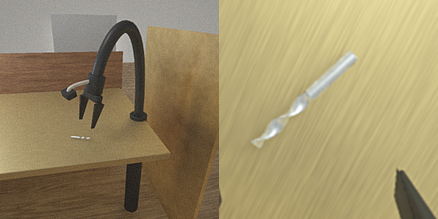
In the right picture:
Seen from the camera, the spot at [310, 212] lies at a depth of 221mm.
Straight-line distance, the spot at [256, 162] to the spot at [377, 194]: 89mm.
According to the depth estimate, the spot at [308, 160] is 213mm from the camera.
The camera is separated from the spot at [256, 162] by 210mm.
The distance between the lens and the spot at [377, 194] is 222mm.
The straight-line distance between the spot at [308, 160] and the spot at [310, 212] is 39mm.
